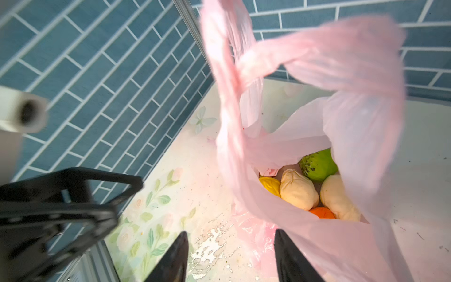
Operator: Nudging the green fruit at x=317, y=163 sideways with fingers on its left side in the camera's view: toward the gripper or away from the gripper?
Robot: away from the gripper
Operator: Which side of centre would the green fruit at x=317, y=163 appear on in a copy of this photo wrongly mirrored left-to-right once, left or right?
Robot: left
